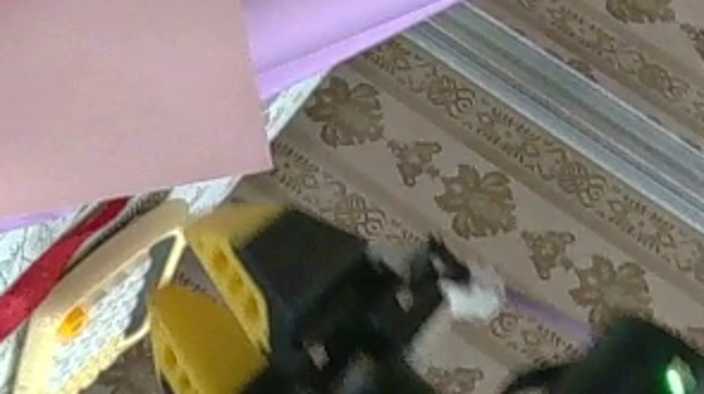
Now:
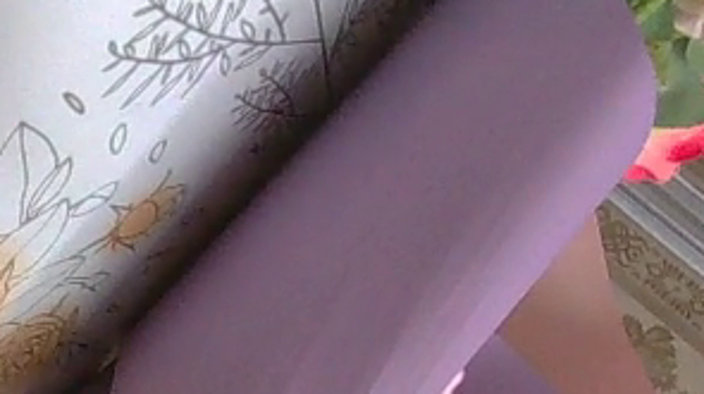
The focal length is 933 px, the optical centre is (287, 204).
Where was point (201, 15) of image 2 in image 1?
out of view
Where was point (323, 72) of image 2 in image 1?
out of view
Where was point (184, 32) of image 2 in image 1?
out of view
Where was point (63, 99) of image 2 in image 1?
out of view
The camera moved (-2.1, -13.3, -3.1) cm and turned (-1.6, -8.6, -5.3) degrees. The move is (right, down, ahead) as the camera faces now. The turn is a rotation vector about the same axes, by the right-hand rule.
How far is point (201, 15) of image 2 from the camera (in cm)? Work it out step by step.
Same point in image 1: out of view, so can't triangulate
Depth by eye ≈ 14.6 cm
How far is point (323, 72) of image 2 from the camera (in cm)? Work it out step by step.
Same point in image 1: out of view, so can't triangulate
Depth by eye ≈ 20.4 cm
